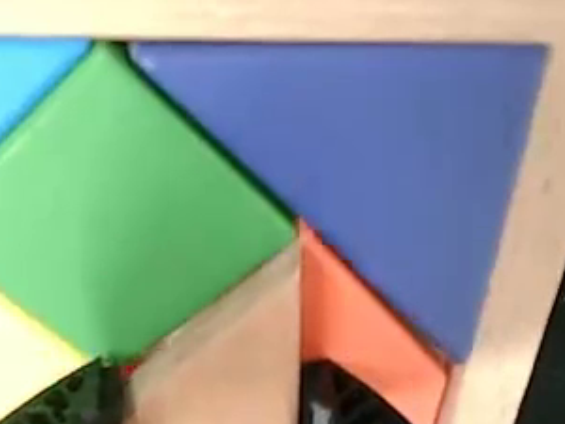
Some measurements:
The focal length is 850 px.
### Tell me which of point (556, 277) and point (307, 2) sits nearer to the lens.
Point (307, 2)

### Tell me which of point (290, 57) and point (443, 360) sits nearer to the lens.
Point (290, 57)

### how about point (298, 336), is it farther than 200 mm from the camera
Write 1 for yes and 0 for no.
0

### Let me know the depth of point (464, 112).
Approx. 109 mm

### What's the length of the vector from point (307, 2) to point (464, 112)?
Approx. 24 mm

### Find the distance between point (0, 114) and the camera.
Approx. 107 mm

### What's the distance between point (556, 277) and point (290, 57)?
Approx. 50 mm

### dist point (298, 336) to point (0, 114)?
Approx. 49 mm

